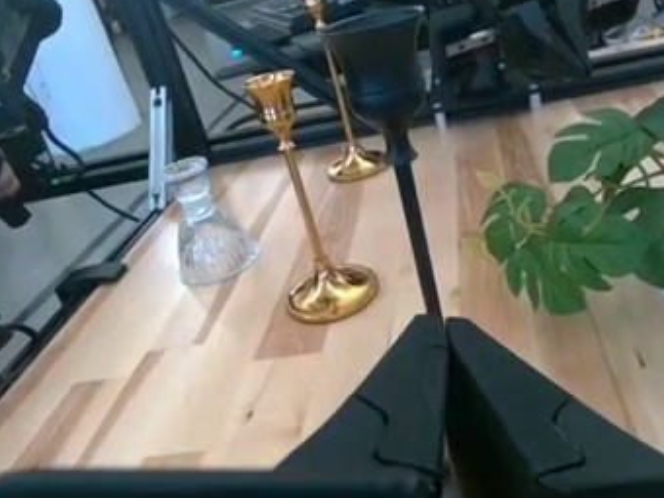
the tall gold holder located at (336,290) L/R - Left.
measured depth of the tall gold holder located at (336,290) - 43.7 centimetres.
